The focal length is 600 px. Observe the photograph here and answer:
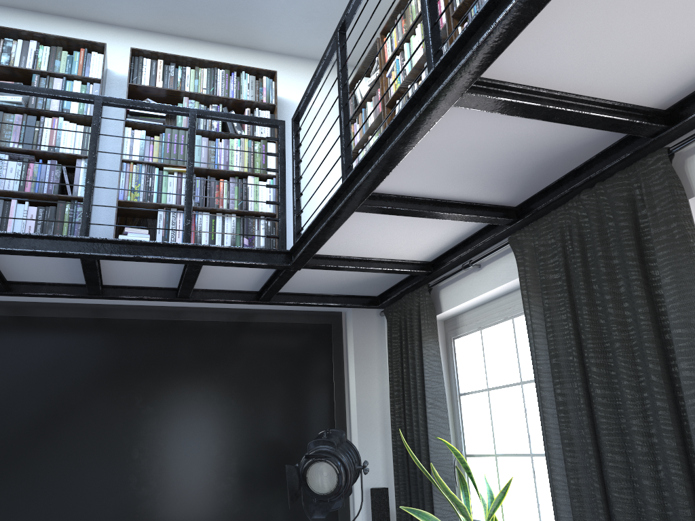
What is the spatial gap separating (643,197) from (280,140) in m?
2.12

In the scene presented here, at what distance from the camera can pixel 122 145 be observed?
3909mm

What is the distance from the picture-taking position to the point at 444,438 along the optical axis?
335 centimetres

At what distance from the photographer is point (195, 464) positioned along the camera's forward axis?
381 cm

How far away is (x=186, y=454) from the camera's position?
381 centimetres

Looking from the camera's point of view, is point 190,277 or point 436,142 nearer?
point 436,142

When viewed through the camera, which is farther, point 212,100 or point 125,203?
point 212,100

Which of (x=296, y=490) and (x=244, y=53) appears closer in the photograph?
(x=296, y=490)

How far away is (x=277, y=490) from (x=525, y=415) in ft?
5.92

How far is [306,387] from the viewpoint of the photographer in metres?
4.20

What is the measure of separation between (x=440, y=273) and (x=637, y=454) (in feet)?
5.70

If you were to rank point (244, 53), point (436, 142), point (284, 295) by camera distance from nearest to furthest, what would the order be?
point (436, 142) < point (284, 295) < point (244, 53)

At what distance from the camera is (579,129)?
2.16 m

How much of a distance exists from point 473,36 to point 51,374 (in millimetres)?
3308

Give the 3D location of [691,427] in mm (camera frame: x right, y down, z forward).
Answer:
(1038, 578, 1816)

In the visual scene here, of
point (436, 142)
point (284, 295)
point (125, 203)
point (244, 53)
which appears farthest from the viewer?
point (244, 53)

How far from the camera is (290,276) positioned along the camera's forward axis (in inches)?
140

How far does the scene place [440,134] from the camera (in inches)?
84.5

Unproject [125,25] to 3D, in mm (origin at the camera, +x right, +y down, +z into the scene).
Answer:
(-1667, -1583, 4510)

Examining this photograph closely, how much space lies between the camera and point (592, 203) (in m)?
2.32

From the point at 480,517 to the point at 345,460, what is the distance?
2.84 ft

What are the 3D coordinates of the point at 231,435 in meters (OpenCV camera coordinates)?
(-0.76, 1.31, 3.93)

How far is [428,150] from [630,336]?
97 cm
